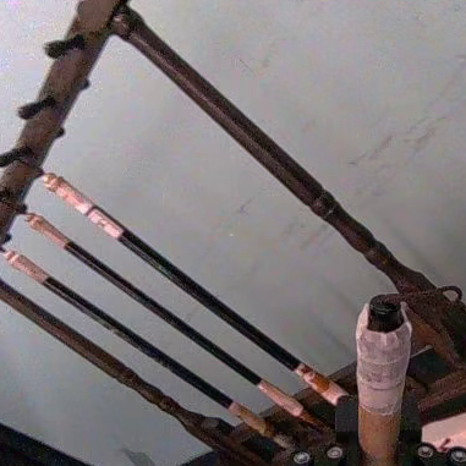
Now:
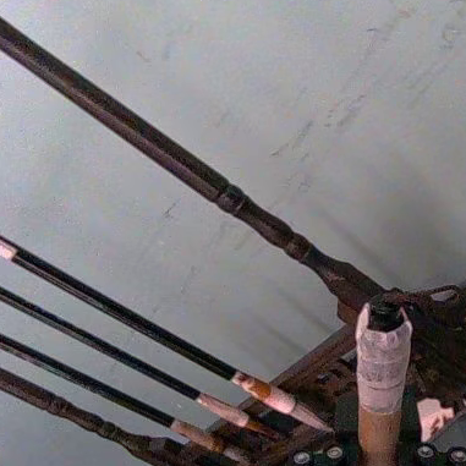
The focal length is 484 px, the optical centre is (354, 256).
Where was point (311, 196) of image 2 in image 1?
[380, 205]
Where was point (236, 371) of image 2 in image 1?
[300, 362]
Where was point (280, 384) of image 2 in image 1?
[337, 380]
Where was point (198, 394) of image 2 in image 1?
[260, 380]
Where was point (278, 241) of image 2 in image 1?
[360, 246]
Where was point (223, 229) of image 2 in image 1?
[292, 227]
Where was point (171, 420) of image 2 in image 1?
[230, 401]
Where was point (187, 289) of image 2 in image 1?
[249, 280]
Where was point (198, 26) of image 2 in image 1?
[299, 39]
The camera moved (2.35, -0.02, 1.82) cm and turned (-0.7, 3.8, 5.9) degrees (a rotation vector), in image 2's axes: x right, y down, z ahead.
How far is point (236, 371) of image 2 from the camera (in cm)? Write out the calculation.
In image 1: (300, 362)
Lens distortion: small
Corrected for the turn = (300, 362) rotated by (0.7, -3.8, -5.9) degrees = (278, 363)
Shift in x = 278 − 236 = 42 px
Pixels from centre = 278 − 354 = -76 px
Depth = (focal length × move right − pixels from centre × move ahead) ÷ shift = (484 × 2.35 − (-76) × 1.82) ÷ 42 = (1137.4 − (-138.32)) ÷ 42 = 1275.72 ÷ 42 = 30.4 cm
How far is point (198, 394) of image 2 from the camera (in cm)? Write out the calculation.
In image 1: (260, 380)
Lens distortion: small
Corrected for the turn = (260, 380) rotated by (0.7, -3.8, -5.9) degrees = (240, 386)
Shift in x = 240 − 198 = 42 px
Pixels from centre = 240 − 354 = -114 px
Depth = (focal length × move right − pixels from centre × move ahead) ÷ shift = (484 × 2.35 − (-114) × 1.82) ÷ 42 = (1137.4 − (-207.48)) ÷ 42 = 1344.88 ÷ 42 = 32.0 cm
